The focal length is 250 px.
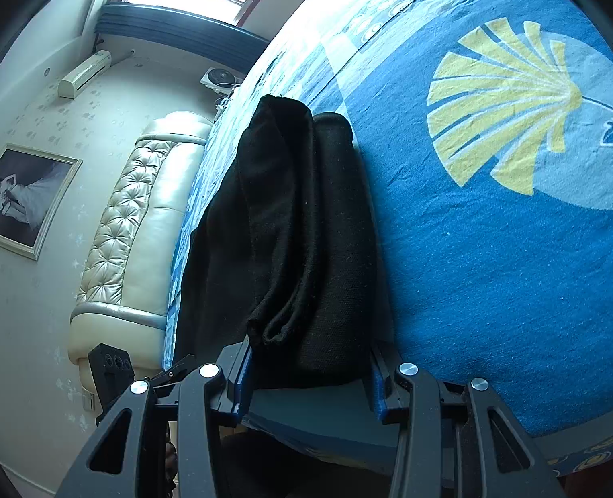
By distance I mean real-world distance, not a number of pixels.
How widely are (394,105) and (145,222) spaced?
1353 millimetres

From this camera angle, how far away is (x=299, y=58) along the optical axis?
1.247ft

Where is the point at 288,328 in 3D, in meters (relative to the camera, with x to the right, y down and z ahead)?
(-0.008, 0.034, 0.103)

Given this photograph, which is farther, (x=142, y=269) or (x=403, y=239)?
(x=142, y=269)

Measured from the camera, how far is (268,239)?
0.140m

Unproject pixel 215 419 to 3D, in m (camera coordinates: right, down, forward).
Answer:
(-0.029, 0.053, 0.060)

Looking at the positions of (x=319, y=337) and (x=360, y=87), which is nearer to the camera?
(x=319, y=337)

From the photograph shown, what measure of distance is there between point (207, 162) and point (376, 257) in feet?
4.095

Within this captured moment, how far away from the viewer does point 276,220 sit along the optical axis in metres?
0.138

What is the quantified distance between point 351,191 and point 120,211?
1.471m

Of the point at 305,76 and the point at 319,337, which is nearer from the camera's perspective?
the point at 319,337

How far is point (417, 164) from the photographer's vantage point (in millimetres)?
110

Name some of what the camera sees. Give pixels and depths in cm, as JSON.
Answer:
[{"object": "cream tufted headboard", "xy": [138, 217], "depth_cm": 112.4}]

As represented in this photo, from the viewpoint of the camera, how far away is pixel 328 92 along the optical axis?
219 mm

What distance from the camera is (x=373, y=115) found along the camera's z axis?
14.9 cm

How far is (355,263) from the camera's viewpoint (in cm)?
10.6

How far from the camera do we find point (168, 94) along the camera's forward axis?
189.2 centimetres

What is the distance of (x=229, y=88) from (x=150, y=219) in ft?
5.985
